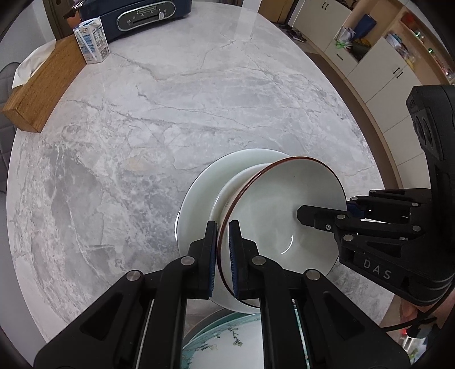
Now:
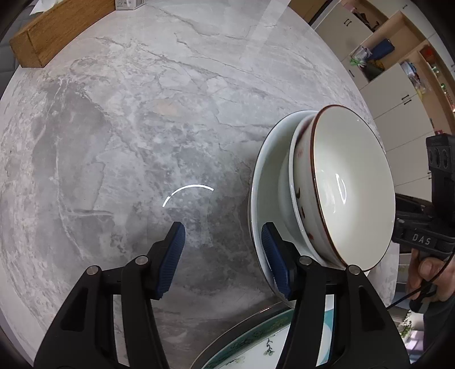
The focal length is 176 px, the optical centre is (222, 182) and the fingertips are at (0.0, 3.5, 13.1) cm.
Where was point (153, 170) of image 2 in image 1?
[134, 214]
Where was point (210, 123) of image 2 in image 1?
[169, 171]
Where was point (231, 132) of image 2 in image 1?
[185, 175]
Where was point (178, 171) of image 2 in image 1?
[150, 212]
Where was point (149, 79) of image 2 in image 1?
[121, 141]
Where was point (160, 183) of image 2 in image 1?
[140, 223]
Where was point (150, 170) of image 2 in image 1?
[132, 215]
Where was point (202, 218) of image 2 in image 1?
[170, 243]
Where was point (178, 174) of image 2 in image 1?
[150, 215]
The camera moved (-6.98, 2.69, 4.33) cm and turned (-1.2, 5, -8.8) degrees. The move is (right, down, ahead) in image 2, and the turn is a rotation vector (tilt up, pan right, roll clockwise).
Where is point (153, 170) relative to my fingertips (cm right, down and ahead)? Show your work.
In image 1: (134, 214)
Lens distortion: too large to triangulate
Estimated depth ≈ 13.8 cm
Right of the camera ≈ -5.7 cm
Down from the camera ≈ -1.0 cm
Offset = (right, down, depth) − fingertips = (-5.7, -1.0, 13.8) − (0.0, 3.5, 13.1) = (-5.7, -4.5, 0.7) cm
Would closing now pinch that exact spot? no
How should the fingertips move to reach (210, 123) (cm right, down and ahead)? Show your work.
In image 1: (169, 171)
Lens distortion: small
Without the rotation = (169, 171) rotated by (1.2, -5, 8.8) degrees = (154, 157)
Shift in x = 154 − 210 = -56 px
Pixels from centre = 154 − 222 = -68 px
Depth = (focal length × move right − pixels from centre × move ahead) ÷ shift = (176 × (-6.98) − (-68) × 4.33) ÷ (-56) = (-1228.48 − (-294.44)) ÷ (-56) = -934.04 ÷ (-56) = 16.7 cm
Right of the camera ≈ -1.1 cm
Down from the camera ≈ -5.8 cm
Offset = (right, down, depth) − fingertips = (-1.1, -5.8, 16.7) − (0.0, 3.5, 13.1) = (-1.1, -9.3, 3.6) cm
Would closing now pinch that exact spot? no
